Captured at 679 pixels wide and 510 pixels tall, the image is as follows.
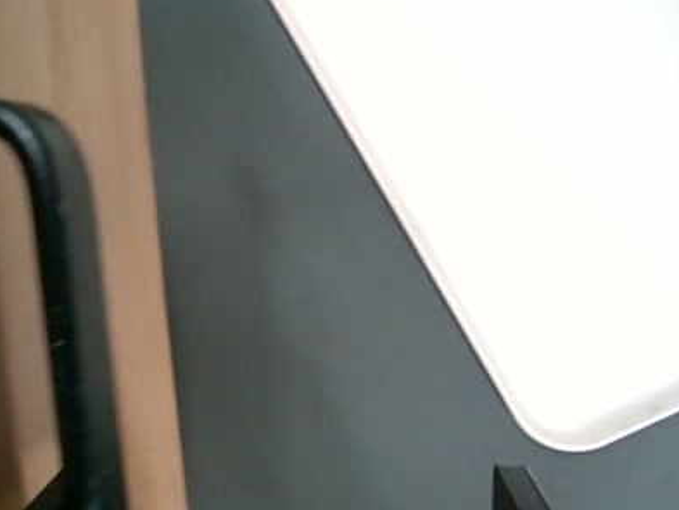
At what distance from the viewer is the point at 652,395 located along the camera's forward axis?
0.374 metres

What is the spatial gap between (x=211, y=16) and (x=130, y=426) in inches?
10.53

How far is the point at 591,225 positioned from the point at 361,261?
0.131 meters

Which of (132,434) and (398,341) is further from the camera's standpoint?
(398,341)

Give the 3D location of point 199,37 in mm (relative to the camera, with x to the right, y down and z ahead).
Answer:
(-84, -131, 397)

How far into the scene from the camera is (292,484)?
0.424 m

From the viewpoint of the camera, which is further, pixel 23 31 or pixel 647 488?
pixel 647 488

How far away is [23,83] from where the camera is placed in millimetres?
181

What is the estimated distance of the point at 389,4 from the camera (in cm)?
37.3

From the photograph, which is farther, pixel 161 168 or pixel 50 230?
pixel 161 168

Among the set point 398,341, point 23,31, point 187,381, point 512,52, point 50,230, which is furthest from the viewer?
point 187,381

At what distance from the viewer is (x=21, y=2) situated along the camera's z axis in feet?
0.609

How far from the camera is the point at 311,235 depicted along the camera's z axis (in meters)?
0.401

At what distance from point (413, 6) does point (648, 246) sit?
0.185 m

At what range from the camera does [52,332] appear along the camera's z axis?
0.406 ft

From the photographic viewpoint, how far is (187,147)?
40.8 cm

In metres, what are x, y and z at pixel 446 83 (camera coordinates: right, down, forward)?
(0.060, -0.096, 0.373)

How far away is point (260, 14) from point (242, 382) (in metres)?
0.225

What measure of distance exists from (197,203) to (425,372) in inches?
6.82

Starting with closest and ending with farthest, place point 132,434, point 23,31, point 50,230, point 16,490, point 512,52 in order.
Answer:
point 50,230, point 16,490, point 23,31, point 132,434, point 512,52

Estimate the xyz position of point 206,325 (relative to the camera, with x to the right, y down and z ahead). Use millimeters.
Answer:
(-84, 45, 422)

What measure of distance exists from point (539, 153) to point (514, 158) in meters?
0.014

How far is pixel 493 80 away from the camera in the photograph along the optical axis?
0.368m
